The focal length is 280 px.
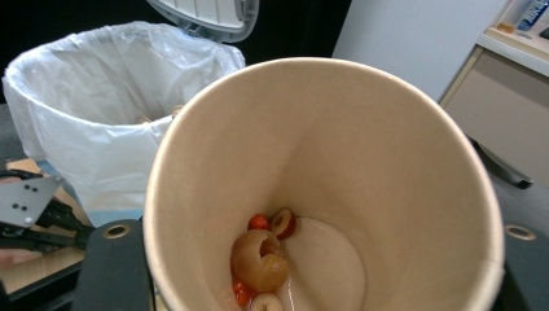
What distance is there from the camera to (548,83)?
1.023 meters

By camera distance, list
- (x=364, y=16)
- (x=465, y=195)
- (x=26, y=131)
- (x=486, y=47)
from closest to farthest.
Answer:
(x=465, y=195) → (x=26, y=131) → (x=486, y=47) → (x=364, y=16)

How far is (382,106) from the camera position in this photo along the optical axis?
0.089 m

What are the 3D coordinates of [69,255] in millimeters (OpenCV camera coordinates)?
(-272, 134, 372)

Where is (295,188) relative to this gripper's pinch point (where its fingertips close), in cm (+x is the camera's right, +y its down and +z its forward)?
(0.3, 1.1, 3.7)

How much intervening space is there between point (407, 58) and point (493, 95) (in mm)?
422

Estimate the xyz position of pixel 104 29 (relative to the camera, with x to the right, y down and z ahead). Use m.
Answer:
(-0.209, -0.156, 0.344)

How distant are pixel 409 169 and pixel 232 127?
0.191ft

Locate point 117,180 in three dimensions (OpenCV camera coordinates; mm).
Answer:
(-141, 23, 253)

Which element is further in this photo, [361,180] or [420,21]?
[420,21]

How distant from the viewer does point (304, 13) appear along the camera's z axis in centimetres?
136.3

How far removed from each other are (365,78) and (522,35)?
1499 millimetres

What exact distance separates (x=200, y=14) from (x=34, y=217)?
28.5 cm

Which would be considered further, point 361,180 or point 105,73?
point 105,73

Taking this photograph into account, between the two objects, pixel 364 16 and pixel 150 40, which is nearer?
pixel 150 40

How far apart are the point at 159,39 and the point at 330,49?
1264mm

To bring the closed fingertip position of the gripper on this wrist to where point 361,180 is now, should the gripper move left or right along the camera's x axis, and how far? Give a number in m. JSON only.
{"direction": "right", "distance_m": 0.027}

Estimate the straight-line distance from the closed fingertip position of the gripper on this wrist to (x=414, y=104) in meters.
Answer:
0.050

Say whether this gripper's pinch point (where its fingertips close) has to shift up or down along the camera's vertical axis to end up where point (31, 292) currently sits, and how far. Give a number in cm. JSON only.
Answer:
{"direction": "down", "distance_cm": 15.5}

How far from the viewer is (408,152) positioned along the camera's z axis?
0.087m

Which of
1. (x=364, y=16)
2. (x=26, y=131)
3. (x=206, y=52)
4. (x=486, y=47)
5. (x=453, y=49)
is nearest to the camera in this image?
(x=26, y=131)

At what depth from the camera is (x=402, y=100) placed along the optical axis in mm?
84

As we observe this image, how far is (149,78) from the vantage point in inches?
15.96

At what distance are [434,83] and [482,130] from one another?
0.981ft

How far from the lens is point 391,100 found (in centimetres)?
8.6

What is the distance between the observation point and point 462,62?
1224 mm

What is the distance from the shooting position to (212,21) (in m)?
0.347
